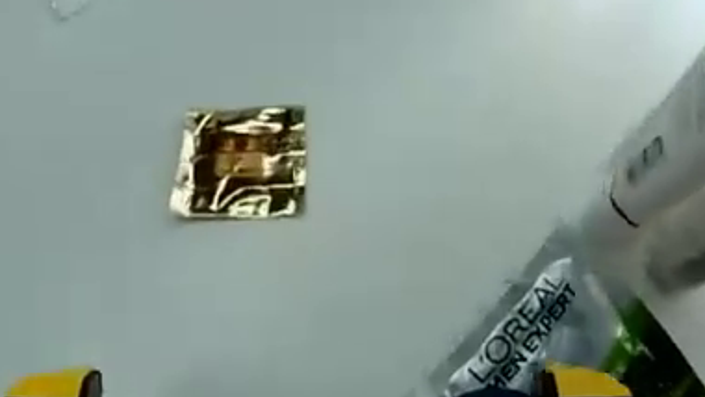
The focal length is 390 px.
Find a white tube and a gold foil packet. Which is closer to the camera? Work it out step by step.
White tube: pixel (652, 156), depth ≈ 12.0 cm
Gold foil packet: pixel (240, 171), depth ≈ 18.8 cm
Depths: 12.0 < 18.8
Closer: white tube
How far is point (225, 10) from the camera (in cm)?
24.6
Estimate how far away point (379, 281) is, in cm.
16.6
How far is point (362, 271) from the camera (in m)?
0.17
